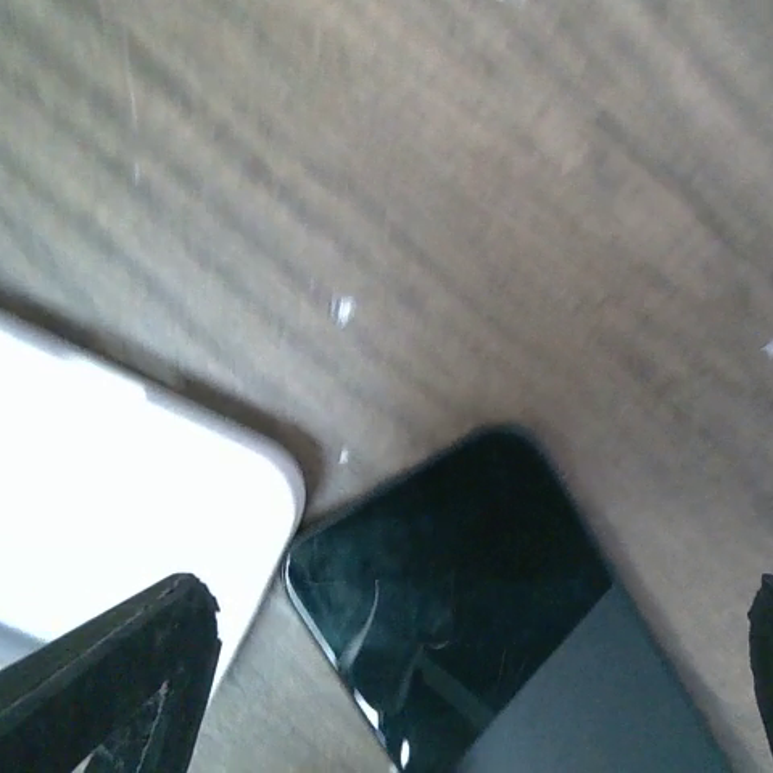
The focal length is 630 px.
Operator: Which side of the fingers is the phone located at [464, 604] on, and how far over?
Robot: 4 mm to the left
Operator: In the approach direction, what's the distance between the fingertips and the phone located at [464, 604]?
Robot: 43 mm
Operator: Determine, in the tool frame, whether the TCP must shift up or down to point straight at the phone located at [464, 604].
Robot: down
